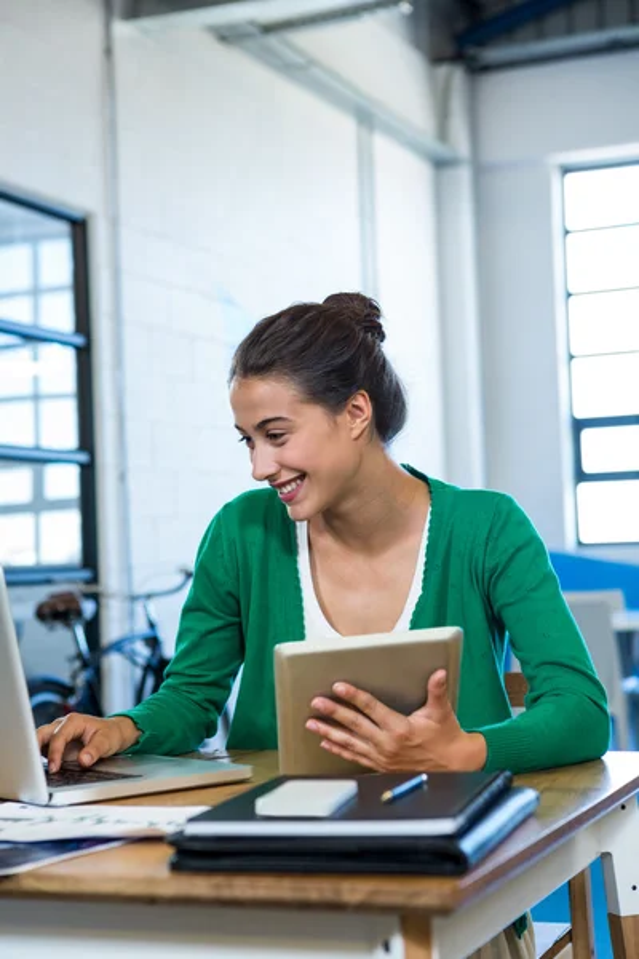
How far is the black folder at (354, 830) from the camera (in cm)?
102.8
